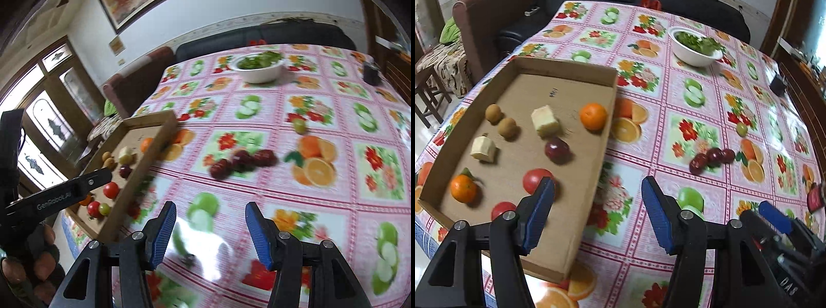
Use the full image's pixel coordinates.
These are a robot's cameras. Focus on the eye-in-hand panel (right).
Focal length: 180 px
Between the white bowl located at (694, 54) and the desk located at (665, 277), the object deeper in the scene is the white bowl.
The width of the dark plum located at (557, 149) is 1.4 inches.
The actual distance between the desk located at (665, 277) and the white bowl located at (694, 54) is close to 15.7 inches.
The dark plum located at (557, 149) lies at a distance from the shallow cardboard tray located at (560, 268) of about 5.3 inches.
